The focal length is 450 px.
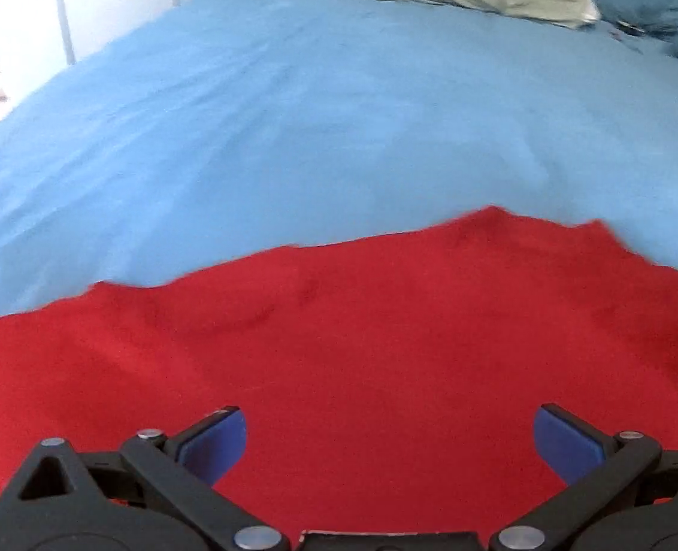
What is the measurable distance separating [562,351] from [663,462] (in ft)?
0.547

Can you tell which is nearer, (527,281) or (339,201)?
(527,281)

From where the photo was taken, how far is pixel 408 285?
0.266 m

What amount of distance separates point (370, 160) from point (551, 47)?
1.871ft

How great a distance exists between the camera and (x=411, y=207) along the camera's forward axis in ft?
1.068

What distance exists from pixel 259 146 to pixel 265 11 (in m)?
0.543

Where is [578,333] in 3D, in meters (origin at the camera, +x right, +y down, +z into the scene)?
(0.142, 0.033, 0.238)

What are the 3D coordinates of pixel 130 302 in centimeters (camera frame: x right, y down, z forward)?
(-13.1, 1.4, 25.9)

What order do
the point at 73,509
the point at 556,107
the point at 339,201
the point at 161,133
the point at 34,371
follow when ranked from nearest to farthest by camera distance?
the point at 73,509 → the point at 34,371 → the point at 339,201 → the point at 161,133 → the point at 556,107

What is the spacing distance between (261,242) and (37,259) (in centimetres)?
18.2

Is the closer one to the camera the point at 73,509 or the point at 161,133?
the point at 73,509

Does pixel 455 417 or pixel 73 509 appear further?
pixel 455 417

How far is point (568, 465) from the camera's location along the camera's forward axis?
0.336 ft

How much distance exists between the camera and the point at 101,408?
20.9 cm

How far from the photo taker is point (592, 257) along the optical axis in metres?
0.281

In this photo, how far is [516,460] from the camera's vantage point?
0.187 metres

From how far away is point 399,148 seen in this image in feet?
1.264

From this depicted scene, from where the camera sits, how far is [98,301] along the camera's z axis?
26.0cm

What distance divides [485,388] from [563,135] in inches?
13.29

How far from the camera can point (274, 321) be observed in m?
0.249

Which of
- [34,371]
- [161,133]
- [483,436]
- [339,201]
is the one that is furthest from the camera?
[161,133]

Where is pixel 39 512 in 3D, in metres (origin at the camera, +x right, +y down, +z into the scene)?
(-0.054, 0.039, 0.057)

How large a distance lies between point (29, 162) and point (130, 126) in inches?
4.76
